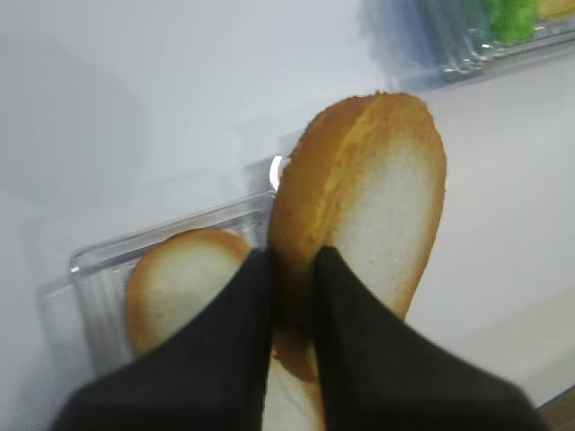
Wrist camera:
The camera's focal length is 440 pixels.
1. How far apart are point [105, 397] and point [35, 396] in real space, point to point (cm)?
Best guess: 28.2 centimeters.
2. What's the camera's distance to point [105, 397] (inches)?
About 2.1 inches from the camera.
